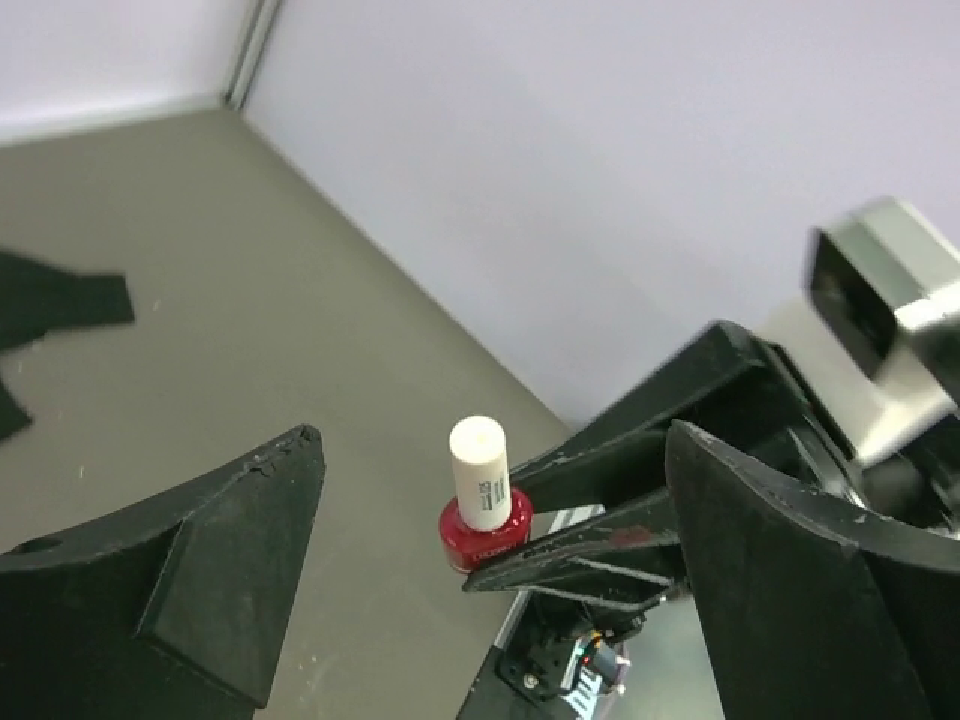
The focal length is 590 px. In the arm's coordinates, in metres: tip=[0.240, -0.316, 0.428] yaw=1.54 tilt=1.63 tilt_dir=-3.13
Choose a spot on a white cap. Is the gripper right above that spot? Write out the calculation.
White cap: pixel (477, 441)
Going straight down, the gripper lands at: (463, 462)
Offset right in the picture ≈ 0.003 m
Offset up in the picture ≈ 0.006 m
Picture right, in the arm's axes = (cos(yaw), sin(yaw)) = (cos(1.54), sin(1.54)) = (0.031, 1.000)
Picture up, in the arm's axes = (-sin(yaw), cos(yaw)) = (-1.000, 0.031)
Move = offset right × picture right + offset up × picture up = 0.003 × (0.031, 1.000) + 0.006 × (-1.000, 0.031) = (-0.006, 0.003) m
New position = tip + move = (0.240, -0.316) + (-0.006, 0.003) = (0.234, -0.313) m
Distance to move = √((-0.006)² + 0.003²) = 0.007 m
Lined up (within 0.02 m)? 0.007 < 0.02, so yes
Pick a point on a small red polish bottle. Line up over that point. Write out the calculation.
Small red polish bottle: pixel (485, 521)
Going straight down, the gripper lands at: (463, 462)
Offset right in the picture ≈ 0.023 m
Offset up in the picture ≈ 0.001 m
Picture right, in the arm's axes = (cos(yaw), sin(yaw)) = (cos(1.54), sin(1.54)) = (0.031, 1.000)
Picture up, in the arm's axes = (-sin(yaw), cos(yaw)) = (-1.000, 0.031)
Move = offset right × picture right + offset up × picture up = 0.023 × (0.031, 1.000) + 0.001 × (-1.000, 0.031) = (0.000, 0.023) m
New position = tip + move = (0.240, -0.316) + (0.000, 0.023) = (0.240, -0.293) m
Distance to move = √(0.000² + 0.023²) = 0.023 m
Lined up before moving (within 0.02 m)? 0.023 ≥ 0.02, so no
